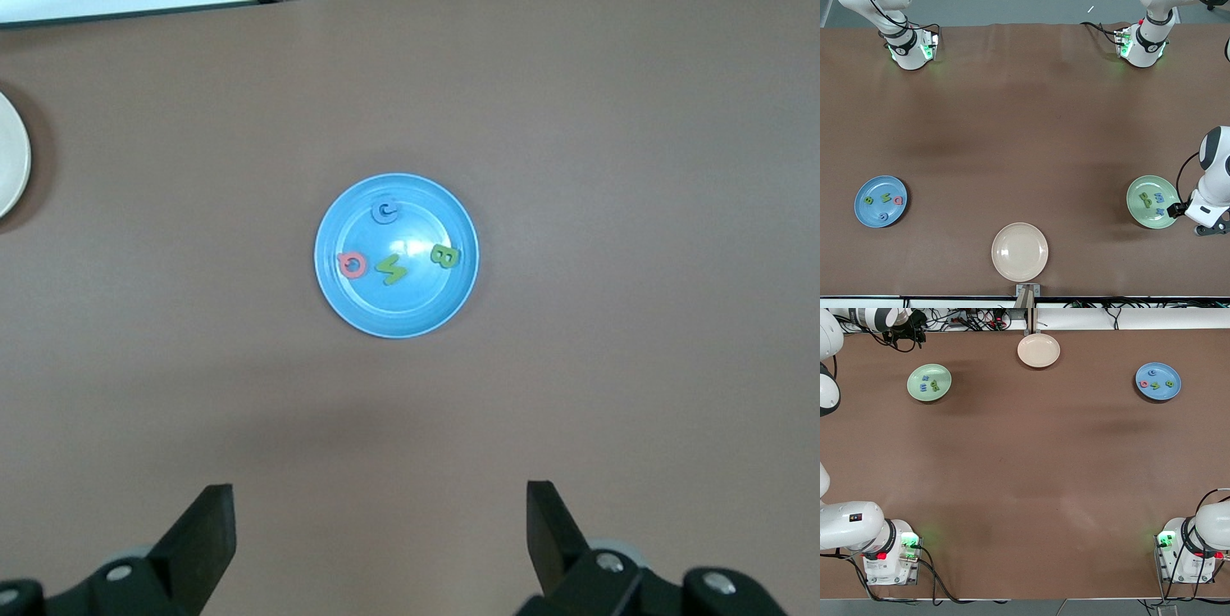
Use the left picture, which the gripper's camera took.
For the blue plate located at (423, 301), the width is 202 millimetres.
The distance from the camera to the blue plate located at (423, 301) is 619 millimetres.
